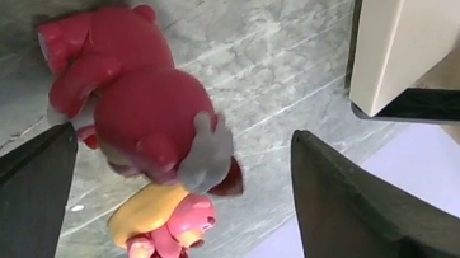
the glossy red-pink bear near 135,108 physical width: 5.7 centimetres
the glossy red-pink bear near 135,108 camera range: 12.7 centimetres
